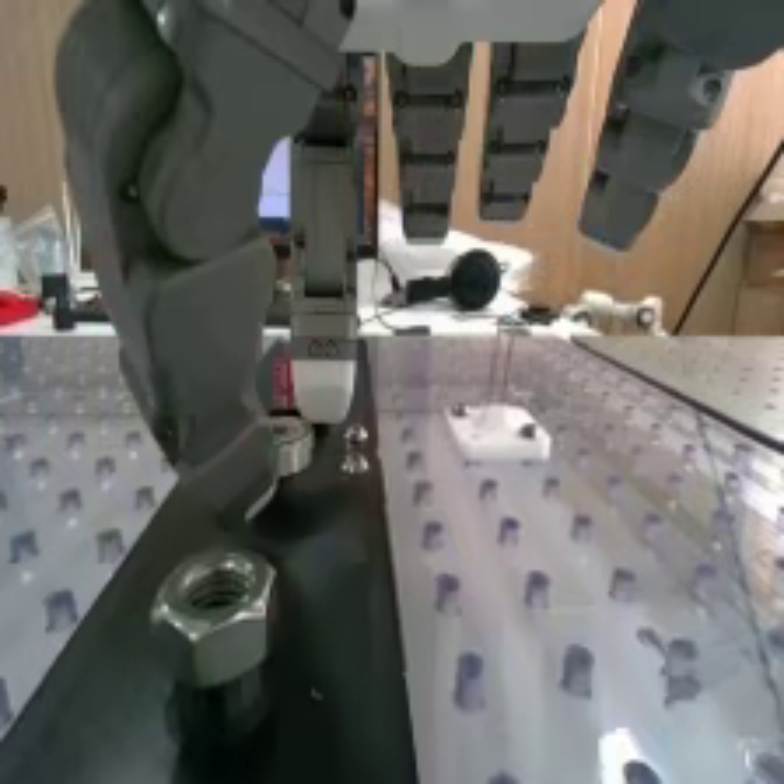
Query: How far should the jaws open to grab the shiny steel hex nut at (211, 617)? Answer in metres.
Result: 0.018
